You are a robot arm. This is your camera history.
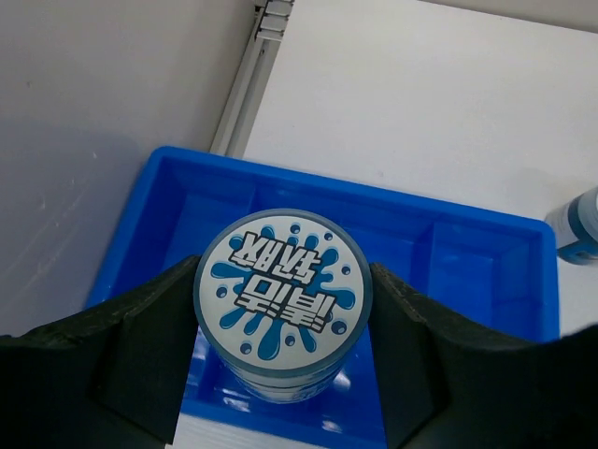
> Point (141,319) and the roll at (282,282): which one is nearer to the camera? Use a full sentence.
Looking at point (141,319) and the roll at (282,282), the camera sits closer to point (141,319).
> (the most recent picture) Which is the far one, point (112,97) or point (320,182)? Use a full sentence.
Ranking point (112,97) and point (320,182) by depth, the farther comes out as point (320,182).
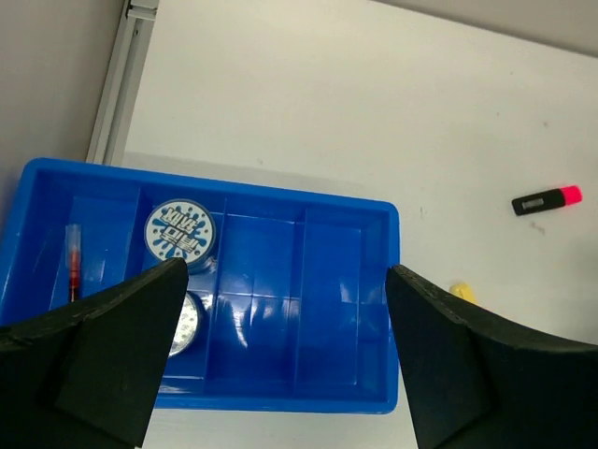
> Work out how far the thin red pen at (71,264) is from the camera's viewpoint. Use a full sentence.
The z-distance from the camera to the thin red pen at (71,264) is 367 millimetres.
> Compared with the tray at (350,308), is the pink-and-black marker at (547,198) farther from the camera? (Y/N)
Y
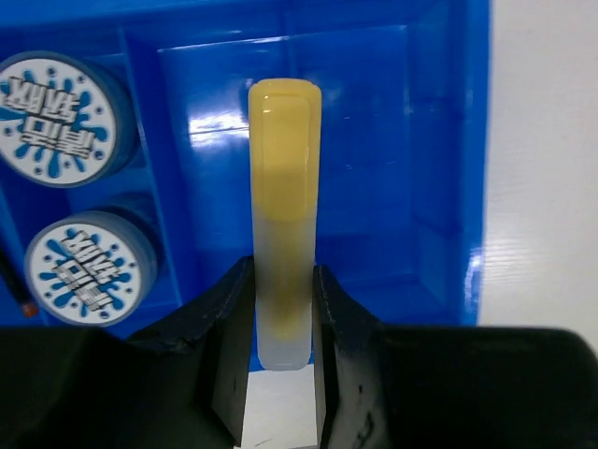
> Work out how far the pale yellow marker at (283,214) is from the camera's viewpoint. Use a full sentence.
The camera is separated from the pale yellow marker at (283,214) by 130 millimetres.
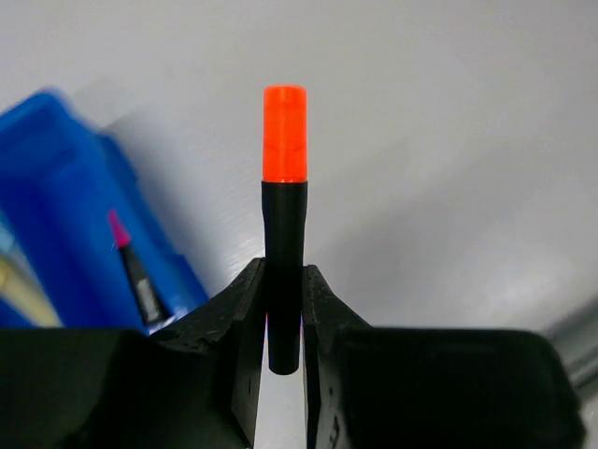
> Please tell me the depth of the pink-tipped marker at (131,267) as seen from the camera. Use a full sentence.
The camera is separated from the pink-tipped marker at (131,267) by 309 millimetres.
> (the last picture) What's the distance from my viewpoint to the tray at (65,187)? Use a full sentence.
The estimated depth of the tray at (65,187) from the camera is 329 millimetres.
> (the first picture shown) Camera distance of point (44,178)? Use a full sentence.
The distance from the camera to point (44,178) is 213 millimetres.
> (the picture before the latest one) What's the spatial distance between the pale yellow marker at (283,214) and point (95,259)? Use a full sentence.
Taking depth into account, the pale yellow marker at (283,214) and point (95,259) are 124 millimetres apart.
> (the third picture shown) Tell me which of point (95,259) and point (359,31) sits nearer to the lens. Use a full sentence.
Comparing point (95,259) with point (359,31), the nearer to the camera is point (95,259).
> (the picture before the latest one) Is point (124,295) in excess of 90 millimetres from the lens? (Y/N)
Y
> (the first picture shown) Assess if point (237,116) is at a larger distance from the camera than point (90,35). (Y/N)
Y
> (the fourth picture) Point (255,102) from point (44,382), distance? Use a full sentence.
Between point (255,102) and point (44,382), the distance is 333 millimetres.
